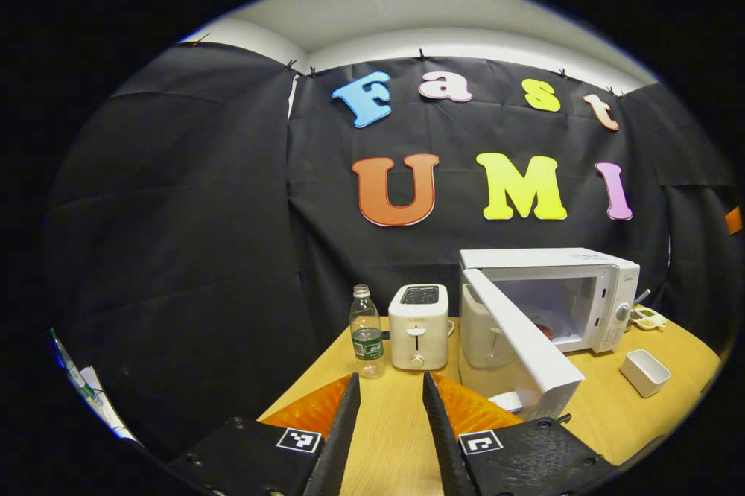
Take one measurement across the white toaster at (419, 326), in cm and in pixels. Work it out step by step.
Physical span ≈ 10.9 cm
Endpoints: (390, 326), (447, 326)
Span in pixels = 447 − 390 = 57 px
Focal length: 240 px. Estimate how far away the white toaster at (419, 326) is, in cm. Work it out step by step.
Depth = focal length × physical span ÷ span in pixels = 240 × 10.9 ÷ 57 = 45.9 cm
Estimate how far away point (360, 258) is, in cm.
80.0
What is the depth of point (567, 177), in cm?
69.8
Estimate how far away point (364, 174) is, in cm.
76.2
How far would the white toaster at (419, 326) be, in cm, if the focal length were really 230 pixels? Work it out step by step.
Depth = focal length × physical span ÷ span in pixels = 230 × 10.9 ÷ 57 = 44.0 cm
